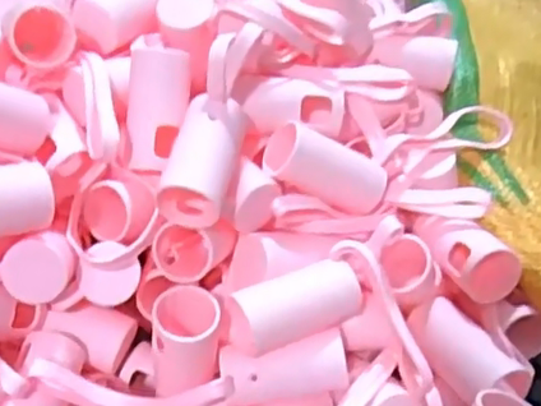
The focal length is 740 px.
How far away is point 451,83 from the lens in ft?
1.525

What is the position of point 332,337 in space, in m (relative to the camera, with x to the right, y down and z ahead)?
(0.030, 0.066, 0.361)

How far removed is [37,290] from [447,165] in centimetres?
23.1

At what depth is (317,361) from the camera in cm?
35.8

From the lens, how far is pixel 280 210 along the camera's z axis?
37.3 centimetres

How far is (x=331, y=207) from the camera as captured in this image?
38.9 centimetres

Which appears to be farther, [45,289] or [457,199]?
[457,199]

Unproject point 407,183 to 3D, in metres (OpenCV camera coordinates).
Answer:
(0.077, -0.011, 0.415)

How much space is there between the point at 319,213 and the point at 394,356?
81mm

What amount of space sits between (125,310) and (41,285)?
0.048 m

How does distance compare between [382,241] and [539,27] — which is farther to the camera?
[539,27]

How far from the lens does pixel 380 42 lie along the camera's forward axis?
0.448 metres

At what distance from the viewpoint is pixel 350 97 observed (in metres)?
0.418

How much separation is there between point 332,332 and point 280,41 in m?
0.157

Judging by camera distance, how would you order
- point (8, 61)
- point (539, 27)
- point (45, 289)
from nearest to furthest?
point (45, 289), point (8, 61), point (539, 27)

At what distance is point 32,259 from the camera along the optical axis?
1.113 feet

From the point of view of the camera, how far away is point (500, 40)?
50.9 centimetres

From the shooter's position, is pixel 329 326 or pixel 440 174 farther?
pixel 440 174

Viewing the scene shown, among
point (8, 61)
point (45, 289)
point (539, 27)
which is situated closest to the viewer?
point (45, 289)

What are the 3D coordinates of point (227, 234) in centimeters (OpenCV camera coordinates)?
(-2.2, 1.6, 38.5)

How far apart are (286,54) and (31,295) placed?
18.1 cm

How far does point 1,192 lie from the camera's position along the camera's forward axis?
1.045 feet
